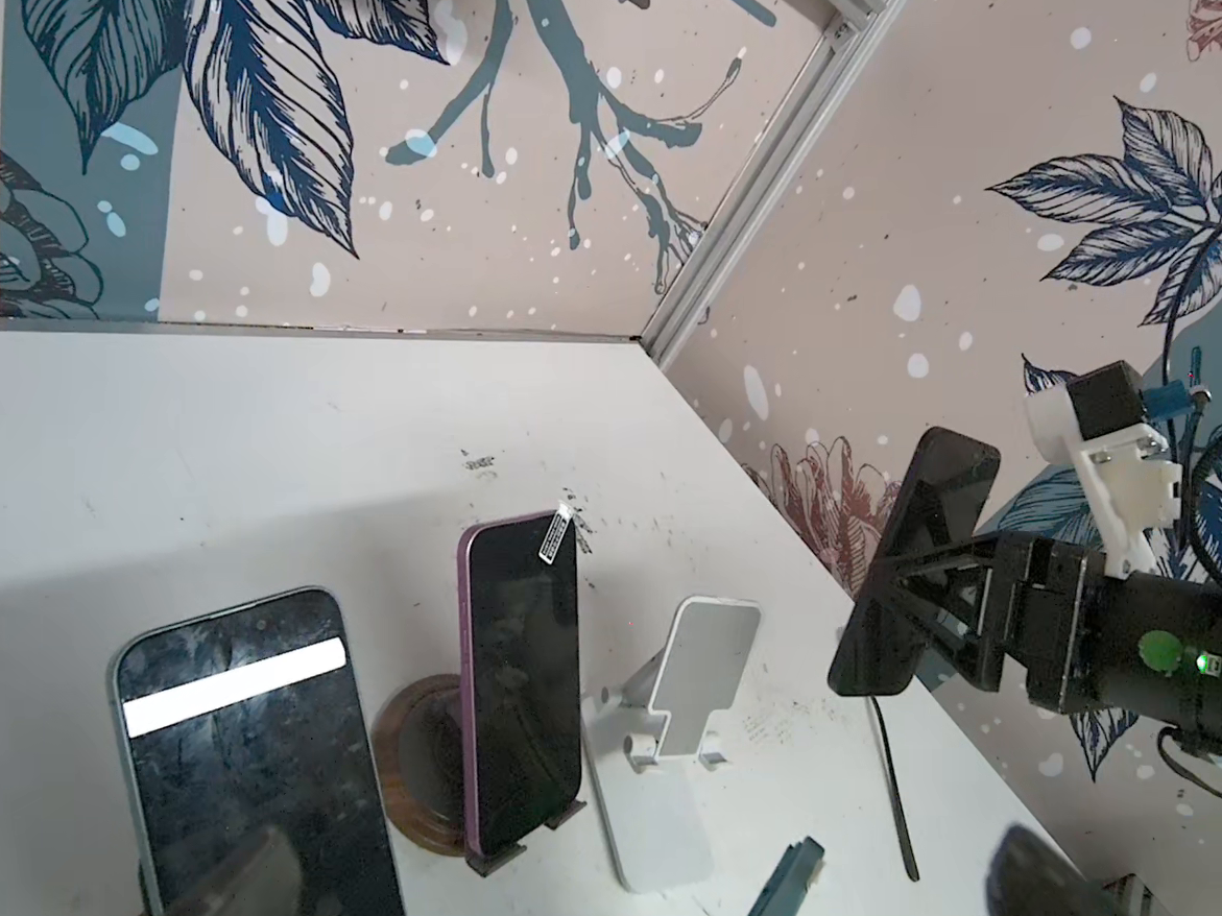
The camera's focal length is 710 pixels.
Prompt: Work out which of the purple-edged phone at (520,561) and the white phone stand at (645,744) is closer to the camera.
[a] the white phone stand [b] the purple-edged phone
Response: b

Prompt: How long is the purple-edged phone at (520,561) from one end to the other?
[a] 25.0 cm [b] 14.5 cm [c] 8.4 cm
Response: b

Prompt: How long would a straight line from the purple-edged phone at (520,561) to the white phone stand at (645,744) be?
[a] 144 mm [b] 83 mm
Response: a

